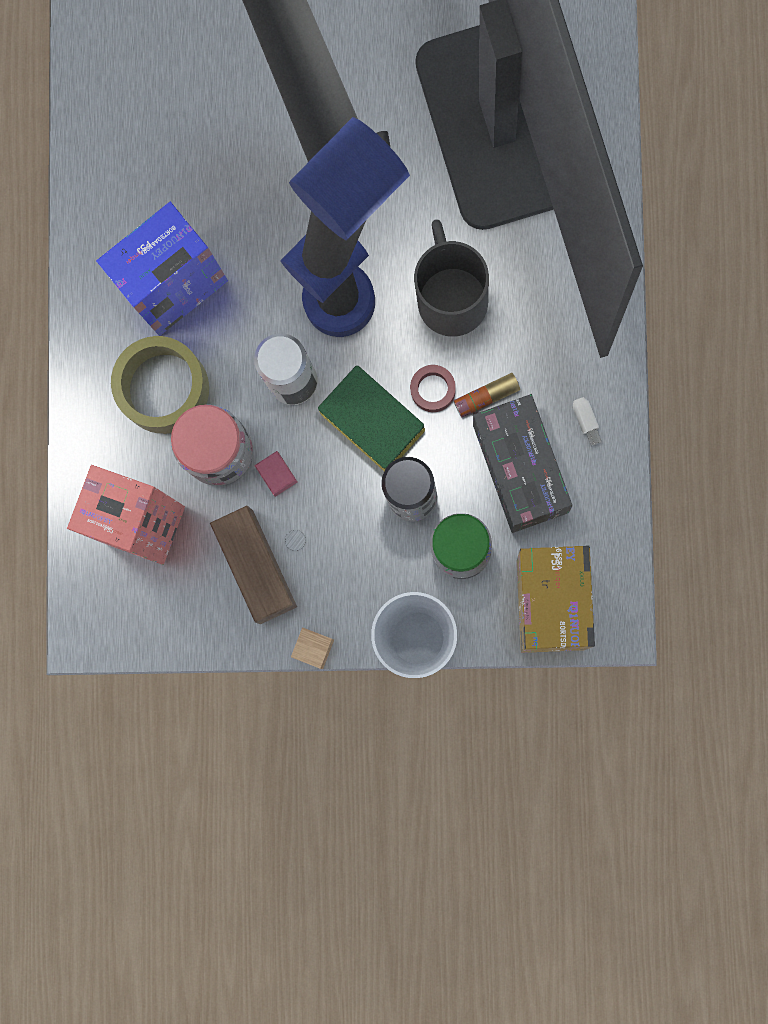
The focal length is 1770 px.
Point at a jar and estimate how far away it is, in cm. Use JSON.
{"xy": [461, 545], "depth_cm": 179.0}
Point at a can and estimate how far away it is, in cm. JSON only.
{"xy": [286, 369], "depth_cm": 177.9}
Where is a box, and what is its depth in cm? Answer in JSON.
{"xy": [521, 463], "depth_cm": 181.2}
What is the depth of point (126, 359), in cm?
187.7
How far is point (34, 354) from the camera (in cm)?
264.0
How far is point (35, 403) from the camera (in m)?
2.633
